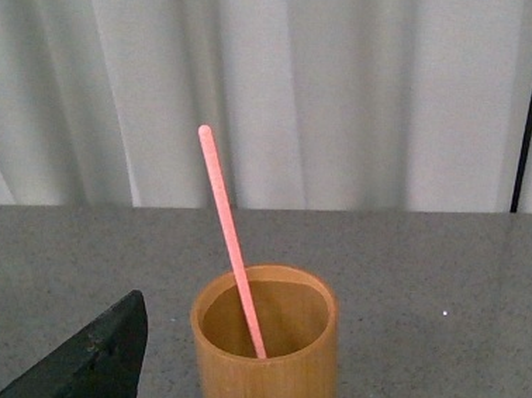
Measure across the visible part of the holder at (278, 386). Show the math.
True size: about 7.3 cm
Opposite edges: (201, 386), (335, 386)
Size in pixels = 335 - 201 = 134 px
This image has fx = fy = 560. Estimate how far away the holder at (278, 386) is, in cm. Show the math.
Depth = focal length * true size / size in pixels = 560 * 7.3 / 134 = 30.5 cm
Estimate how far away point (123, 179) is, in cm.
65.3
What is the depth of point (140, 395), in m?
0.416
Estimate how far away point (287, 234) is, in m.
0.595
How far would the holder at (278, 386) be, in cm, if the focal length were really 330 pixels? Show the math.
Depth = focal length * true size / size in pixels = 330 * 7.3 / 134 = 18.0 cm
